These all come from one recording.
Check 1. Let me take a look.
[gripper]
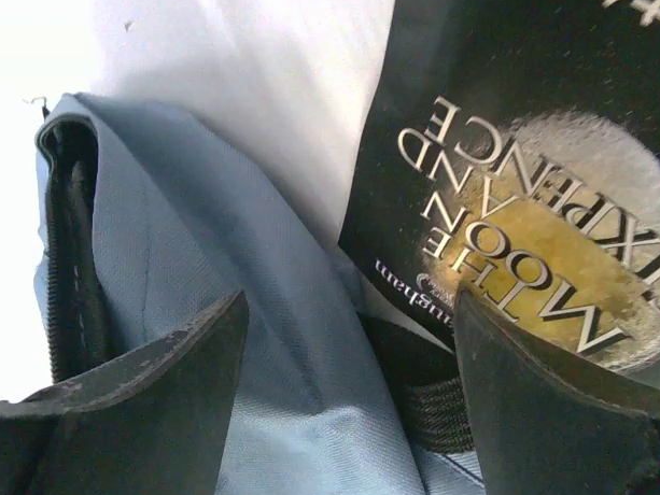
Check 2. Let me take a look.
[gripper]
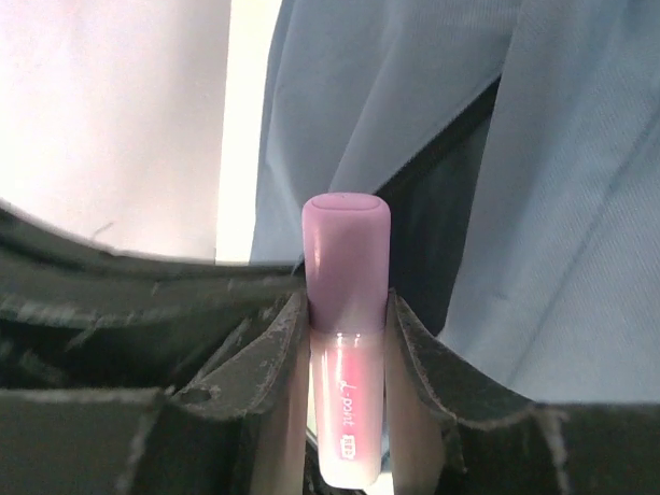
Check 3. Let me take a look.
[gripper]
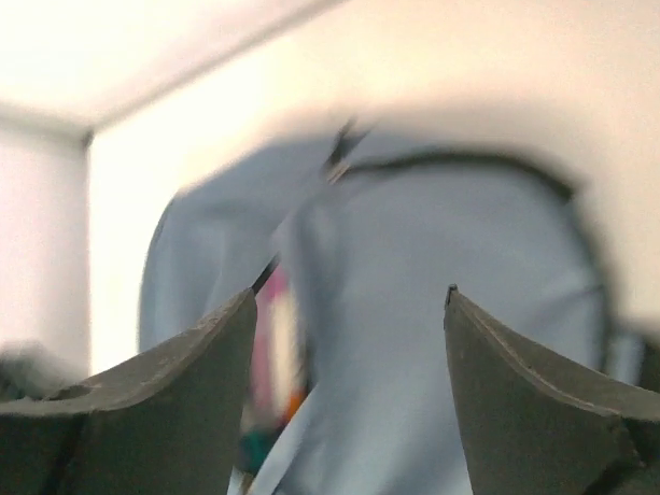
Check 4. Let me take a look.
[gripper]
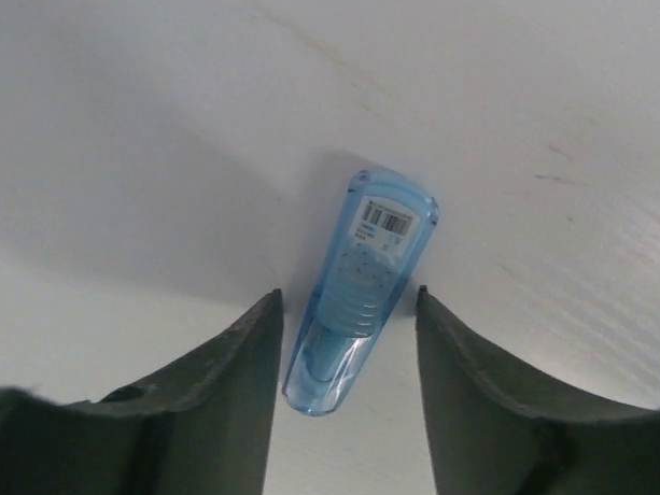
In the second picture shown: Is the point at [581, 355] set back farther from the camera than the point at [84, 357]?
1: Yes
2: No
1
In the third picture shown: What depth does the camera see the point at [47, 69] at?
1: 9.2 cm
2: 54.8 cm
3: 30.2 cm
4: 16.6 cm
2
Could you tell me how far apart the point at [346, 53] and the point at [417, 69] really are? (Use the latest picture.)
2.0 cm
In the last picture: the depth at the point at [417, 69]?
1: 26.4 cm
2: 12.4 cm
2
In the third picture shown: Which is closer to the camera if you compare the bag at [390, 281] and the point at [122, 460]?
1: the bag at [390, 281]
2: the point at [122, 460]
2
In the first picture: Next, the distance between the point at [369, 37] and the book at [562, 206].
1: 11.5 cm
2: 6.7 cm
2
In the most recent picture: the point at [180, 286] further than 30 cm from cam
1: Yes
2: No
2
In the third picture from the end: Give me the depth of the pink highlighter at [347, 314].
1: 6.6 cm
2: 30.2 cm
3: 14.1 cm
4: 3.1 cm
3
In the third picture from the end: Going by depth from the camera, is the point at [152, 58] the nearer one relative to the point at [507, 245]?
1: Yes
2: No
2
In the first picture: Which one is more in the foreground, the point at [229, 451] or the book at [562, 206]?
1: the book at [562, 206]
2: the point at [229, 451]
1
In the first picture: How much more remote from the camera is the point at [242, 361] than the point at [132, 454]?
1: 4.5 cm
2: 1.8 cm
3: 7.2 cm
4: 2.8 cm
3
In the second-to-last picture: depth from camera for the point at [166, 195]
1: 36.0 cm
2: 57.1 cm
2
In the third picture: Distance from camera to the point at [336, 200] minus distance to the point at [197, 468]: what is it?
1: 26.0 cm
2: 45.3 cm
1
